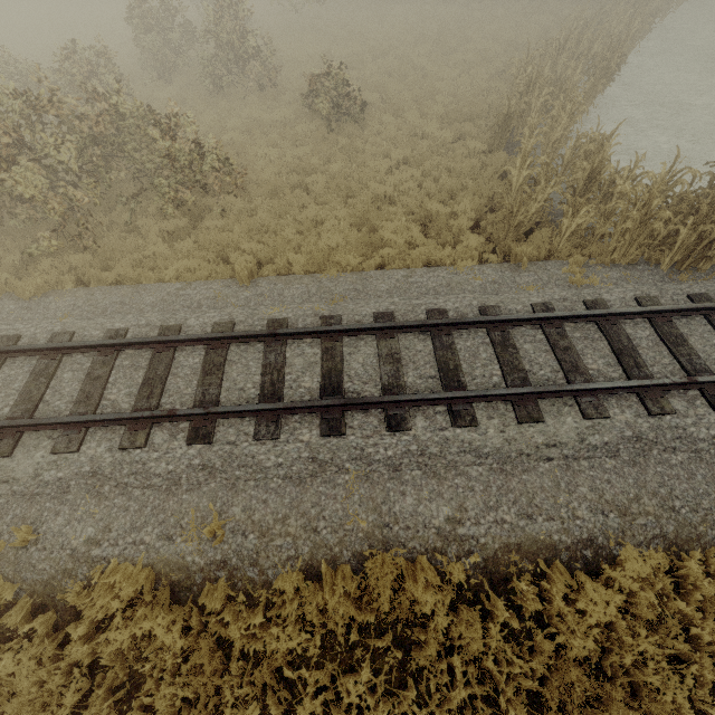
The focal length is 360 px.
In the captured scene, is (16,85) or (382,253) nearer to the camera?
(382,253)

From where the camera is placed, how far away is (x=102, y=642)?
4215mm

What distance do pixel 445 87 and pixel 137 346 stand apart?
51.6 ft

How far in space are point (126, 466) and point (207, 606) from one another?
92.2 inches

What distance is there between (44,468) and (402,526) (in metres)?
5.43

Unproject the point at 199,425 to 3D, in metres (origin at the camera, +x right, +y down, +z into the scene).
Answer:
(-2.51, 1.07, 5.68)

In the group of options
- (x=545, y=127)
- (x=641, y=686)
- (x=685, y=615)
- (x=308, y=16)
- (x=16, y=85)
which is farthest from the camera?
(x=308, y=16)

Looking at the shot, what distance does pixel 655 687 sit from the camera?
14.2 feet

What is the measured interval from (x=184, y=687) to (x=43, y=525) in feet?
9.73

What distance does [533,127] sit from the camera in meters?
9.99

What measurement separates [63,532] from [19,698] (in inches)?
68.4

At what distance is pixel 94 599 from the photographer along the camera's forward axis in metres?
4.52

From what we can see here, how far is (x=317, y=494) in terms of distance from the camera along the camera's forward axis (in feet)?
17.1

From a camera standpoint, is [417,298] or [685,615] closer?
[685,615]

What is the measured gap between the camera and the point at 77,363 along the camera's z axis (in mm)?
6531

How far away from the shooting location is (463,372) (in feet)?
20.1

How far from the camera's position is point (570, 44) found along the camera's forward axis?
13406 mm

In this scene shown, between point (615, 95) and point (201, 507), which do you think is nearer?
point (201, 507)

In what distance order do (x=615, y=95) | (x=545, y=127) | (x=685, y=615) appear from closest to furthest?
1. (x=685, y=615)
2. (x=545, y=127)
3. (x=615, y=95)

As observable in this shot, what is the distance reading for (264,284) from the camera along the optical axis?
7883mm

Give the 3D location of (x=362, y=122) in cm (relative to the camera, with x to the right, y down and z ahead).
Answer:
(18, -851, 1294)
